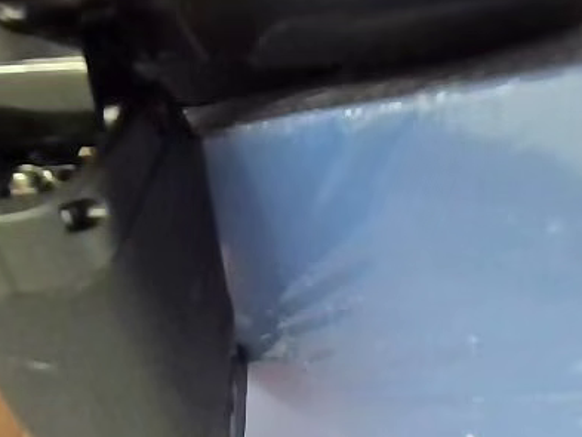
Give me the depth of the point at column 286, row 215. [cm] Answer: 7.5
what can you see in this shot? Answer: a light blue sheet-like surface, a dark grey part on the left with small metallic bits, and a blurry black shape across the top.
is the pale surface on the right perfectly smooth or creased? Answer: creased in places
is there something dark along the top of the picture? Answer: yes, a dark, blurry shape runs along the top.
